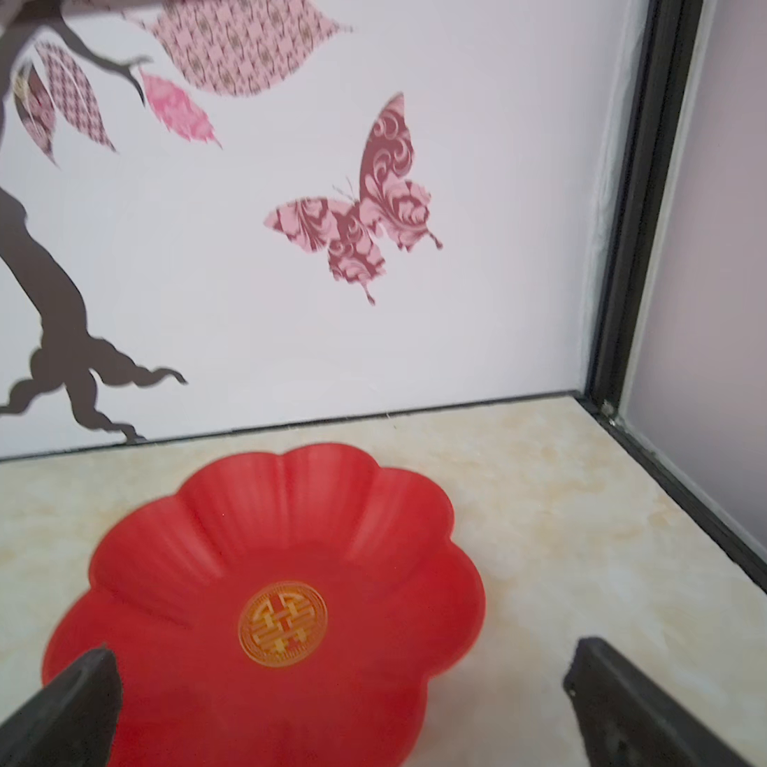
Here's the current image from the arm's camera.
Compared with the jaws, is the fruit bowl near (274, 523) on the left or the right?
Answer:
Left.
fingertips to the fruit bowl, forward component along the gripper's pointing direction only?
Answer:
0.241 metres.
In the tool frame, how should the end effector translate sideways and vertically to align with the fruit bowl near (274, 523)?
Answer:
Left by 0.061 metres / down by 0.165 metres.
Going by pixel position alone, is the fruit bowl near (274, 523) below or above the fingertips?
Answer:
Above.
